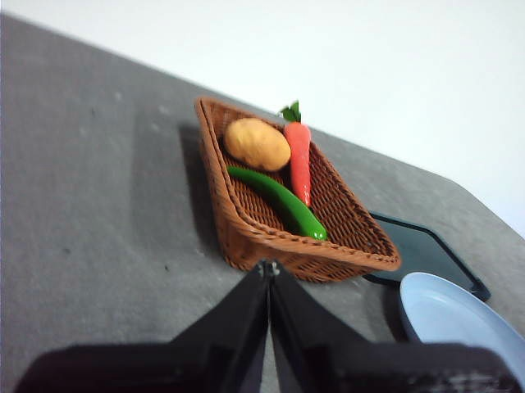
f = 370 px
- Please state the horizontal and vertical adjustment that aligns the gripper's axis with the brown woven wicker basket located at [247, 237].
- Left: 1.7cm / down: 6.0cm
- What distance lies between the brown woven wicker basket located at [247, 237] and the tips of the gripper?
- About 15.9cm
